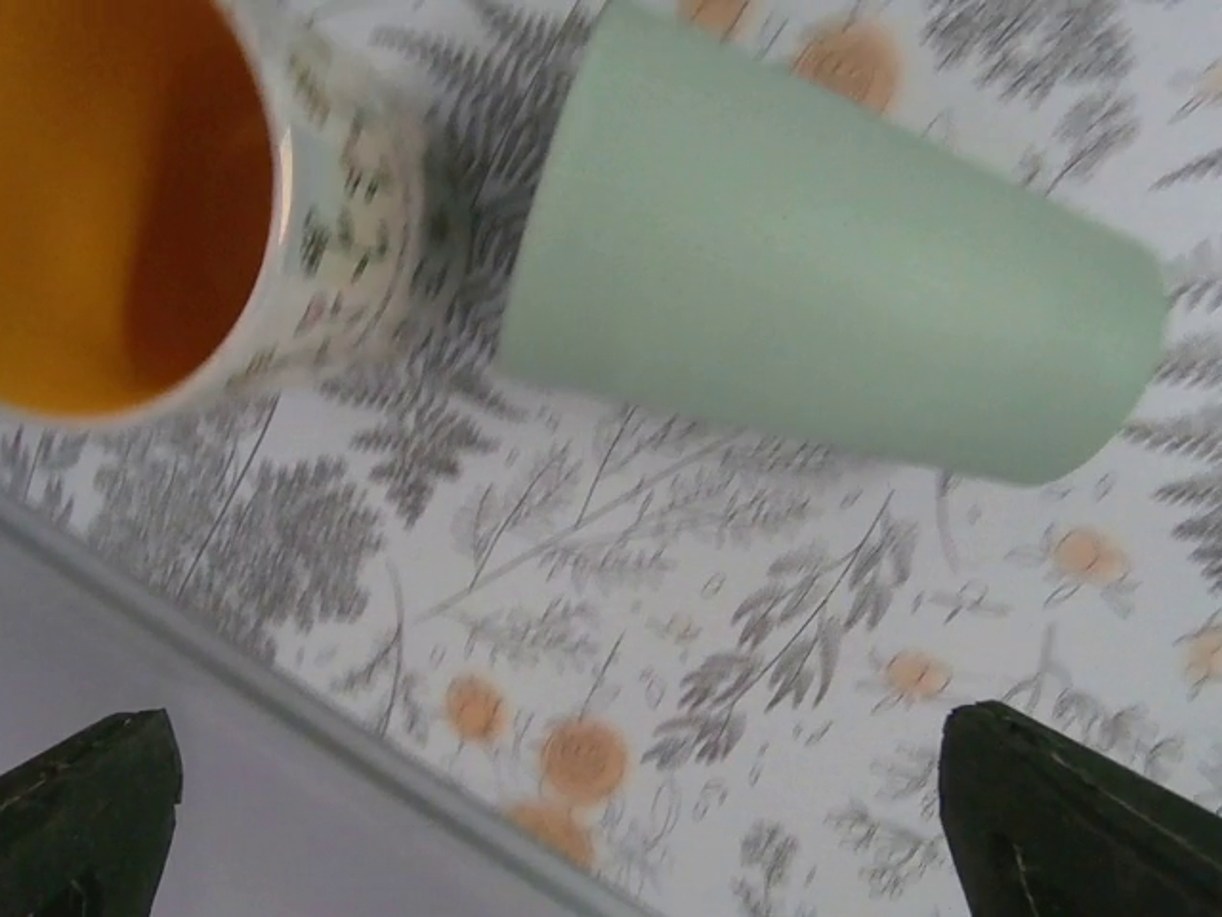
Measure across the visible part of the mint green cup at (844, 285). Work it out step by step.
Real span ~ 6.0 cm
Endpoints: (796, 435), (895, 128)
Span in pixels = sqrt((895 - 796)**2 + (435 - 128)**2) = 323 px
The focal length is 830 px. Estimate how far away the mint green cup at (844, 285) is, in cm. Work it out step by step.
Distance = focal length * real span / span in pixels = 830 * 6.0 / 323 = 15.4 cm
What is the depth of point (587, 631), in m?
0.259
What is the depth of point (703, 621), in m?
0.252
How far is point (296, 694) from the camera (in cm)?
28.2
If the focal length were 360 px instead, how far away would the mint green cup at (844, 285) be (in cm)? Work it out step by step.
Distance = focal length * real span / span in pixels = 360 * 6.0 / 323 = 6.7 cm
